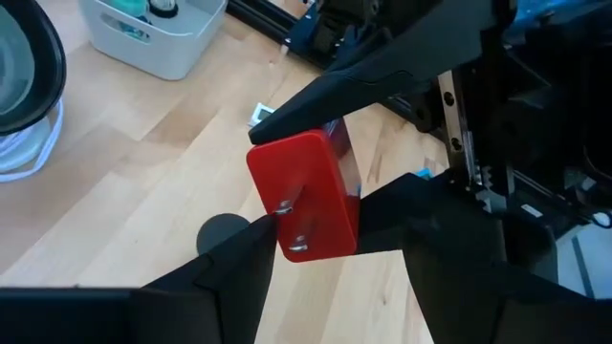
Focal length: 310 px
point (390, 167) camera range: 50.4 cm
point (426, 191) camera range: 14.1 cm
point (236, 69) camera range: 48.5 cm
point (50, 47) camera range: 21.9 cm
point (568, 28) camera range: 9.6 cm
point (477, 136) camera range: 12.5 cm
